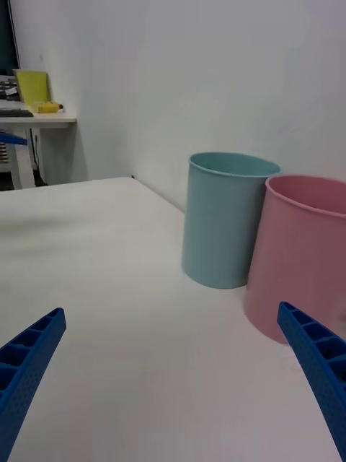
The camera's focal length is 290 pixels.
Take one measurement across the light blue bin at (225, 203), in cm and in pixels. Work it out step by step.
Real size ≈ 26.5 cm
Edge pixels: (225, 288), (235, 153)
Size in the image = √((235 − 225)² + (288 − 153)²) = 135 px
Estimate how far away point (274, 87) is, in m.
0.52
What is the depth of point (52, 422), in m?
0.31
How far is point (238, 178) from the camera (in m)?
0.43
